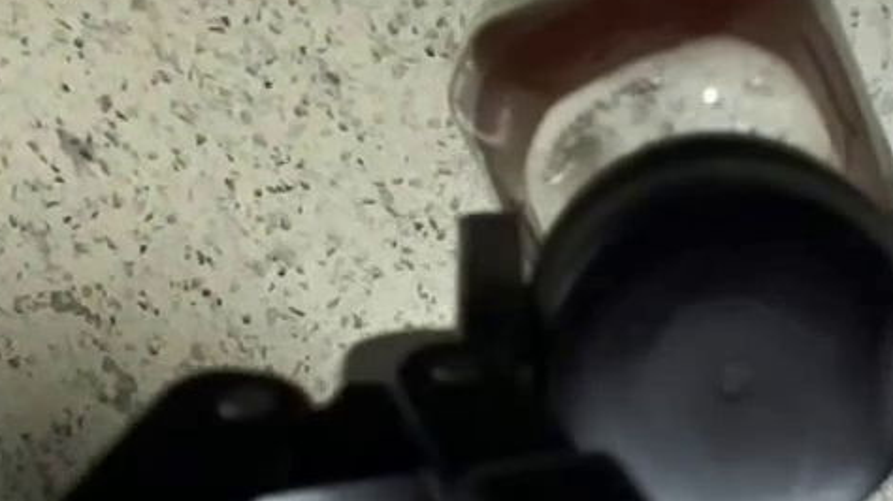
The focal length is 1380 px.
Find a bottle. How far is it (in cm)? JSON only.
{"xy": [652, 34], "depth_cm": 19.5}
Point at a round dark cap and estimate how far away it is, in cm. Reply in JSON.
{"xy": [728, 317], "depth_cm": 13.7}
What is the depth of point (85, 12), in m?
0.371
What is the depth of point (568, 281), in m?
0.141
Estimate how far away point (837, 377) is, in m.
0.138
